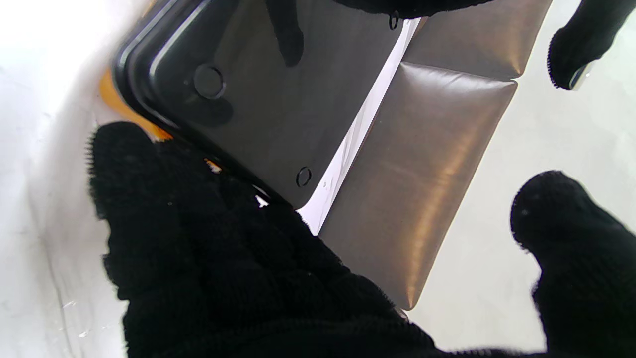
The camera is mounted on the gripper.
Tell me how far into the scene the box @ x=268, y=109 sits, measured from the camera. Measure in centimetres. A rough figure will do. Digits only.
13
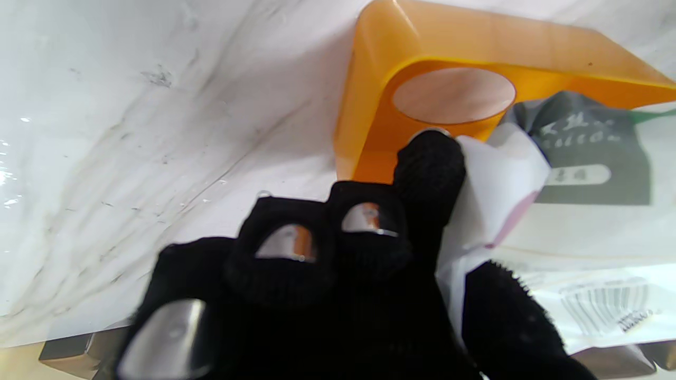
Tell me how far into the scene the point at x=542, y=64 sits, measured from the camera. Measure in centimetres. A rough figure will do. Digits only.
11
